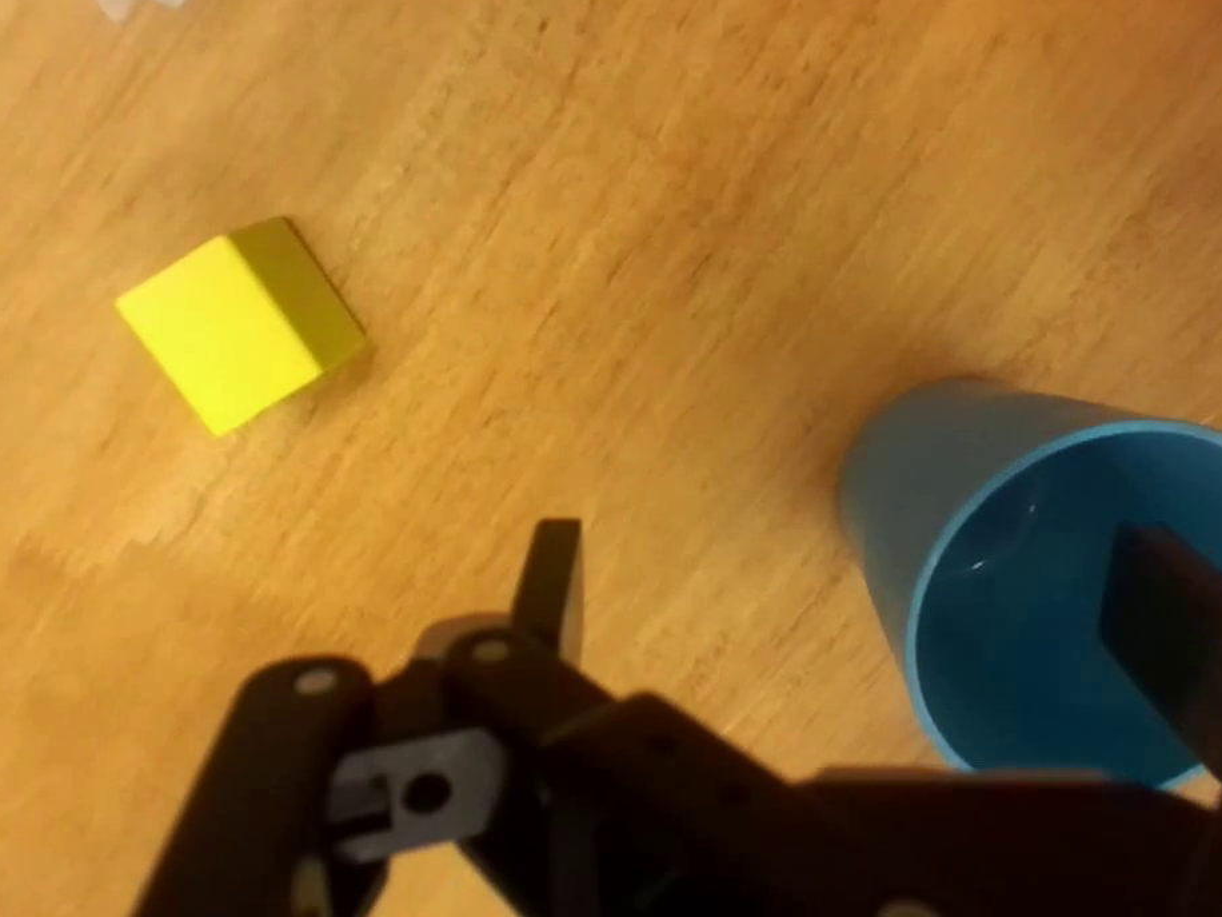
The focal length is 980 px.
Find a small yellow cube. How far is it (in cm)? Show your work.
Position in the image: (232, 325)
Endpoints: (166, 373), (324, 272)
Size in the image = sqrt((324 - 166)**2 + (373 - 272)**2) = 188 px
Actual size ~ 4.1 cm
Distance from the camera = focal length * actual size / size in the image = 980 * 4.1 / 188 = 21.4 cm
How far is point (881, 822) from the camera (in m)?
0.088
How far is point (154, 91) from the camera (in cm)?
21.6
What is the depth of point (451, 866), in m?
0.278
